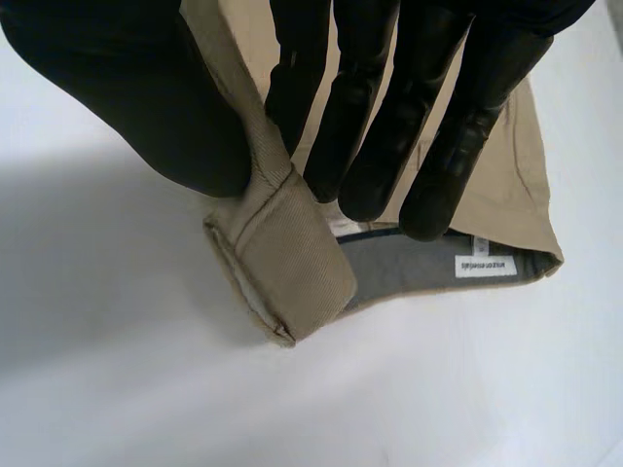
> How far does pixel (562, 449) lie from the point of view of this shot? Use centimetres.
About 32.0 cm
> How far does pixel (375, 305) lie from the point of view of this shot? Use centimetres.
About 24.5 cm
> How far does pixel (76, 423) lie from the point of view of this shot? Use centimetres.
About 15.8 cm
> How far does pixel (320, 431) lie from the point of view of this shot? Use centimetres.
About 21.0 cm
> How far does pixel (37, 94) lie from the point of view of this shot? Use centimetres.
About 17.1 cm
